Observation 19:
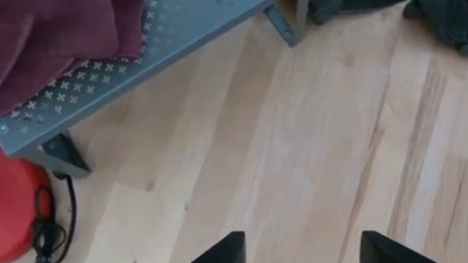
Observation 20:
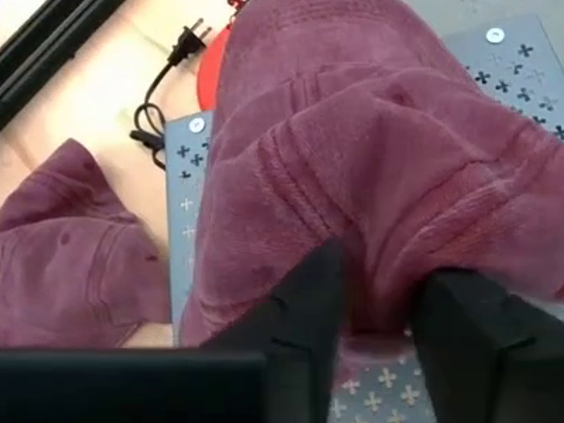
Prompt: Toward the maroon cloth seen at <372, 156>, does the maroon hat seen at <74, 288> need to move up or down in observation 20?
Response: Up.

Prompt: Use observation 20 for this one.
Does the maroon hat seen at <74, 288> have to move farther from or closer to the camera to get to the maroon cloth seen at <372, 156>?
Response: Closer.

